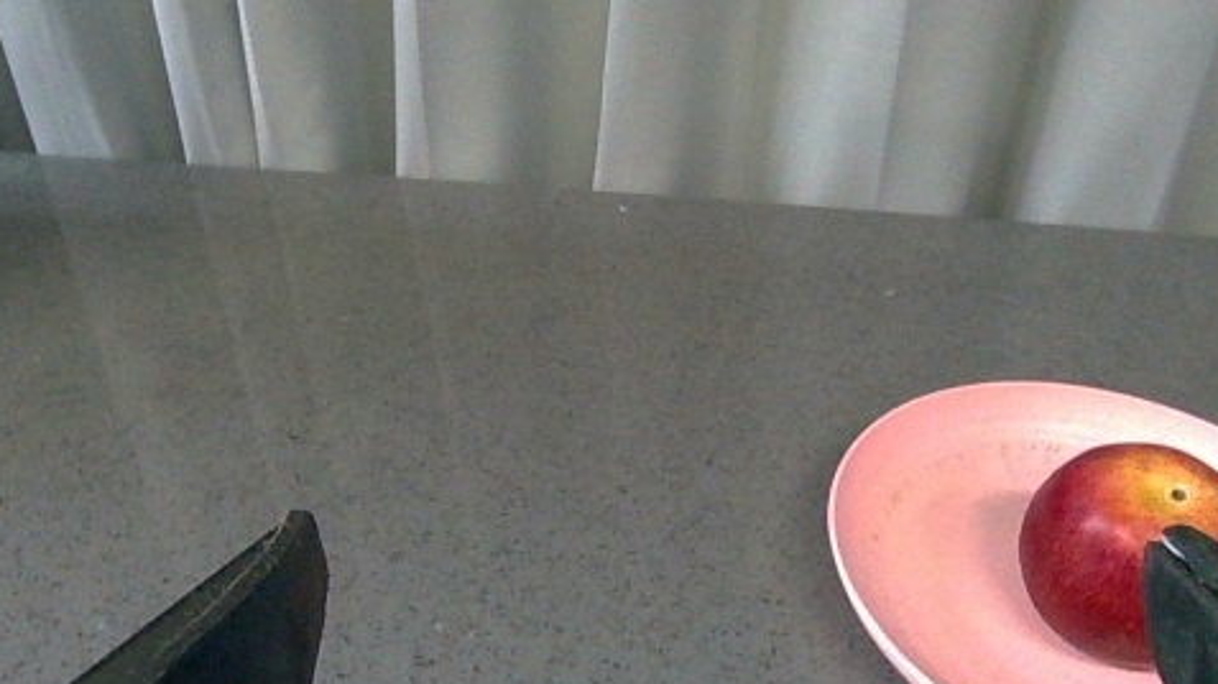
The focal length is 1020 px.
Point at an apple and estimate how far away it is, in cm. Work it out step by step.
Pixel: (1119, 493)
Opposite edges: (1048, 621), (1209, 467)
Apparent size = sqrt((1209 - 1048)^2 + (621 - 467)^2) = 223 px
Actual size ≈ 8.0 cm
Depth = focal length * actual size / apparent size = 1020 * 8.0 / 223 = 36.6 cm
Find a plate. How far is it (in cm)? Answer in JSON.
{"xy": [935, 481], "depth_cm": 46.9}
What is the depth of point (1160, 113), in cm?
66.0
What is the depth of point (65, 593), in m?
0.417
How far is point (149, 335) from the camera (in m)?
0.592
